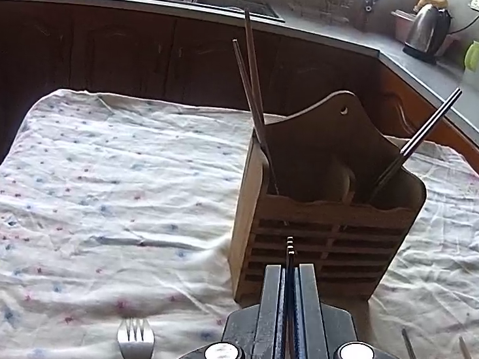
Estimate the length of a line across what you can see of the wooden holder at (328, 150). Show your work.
Physical size: about 18.2 cm
Opposite edges: (324, 100), (328, 295)
Apparent size = sqrt((328 - 324)^2 + (295 - 100)^2) = 195 px
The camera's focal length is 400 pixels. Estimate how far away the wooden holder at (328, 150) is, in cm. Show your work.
Depth = focal length * physical size / apparent size = 400 * 18.2 / 195 = 37.3 cm
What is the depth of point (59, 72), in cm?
121.7
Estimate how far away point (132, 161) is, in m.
0.493
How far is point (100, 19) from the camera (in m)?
1.159
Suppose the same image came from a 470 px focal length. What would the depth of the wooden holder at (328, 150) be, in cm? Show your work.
Depth = focal length * physical size / apparent size = 470 * 18.2 / 195 = 43.9 cm
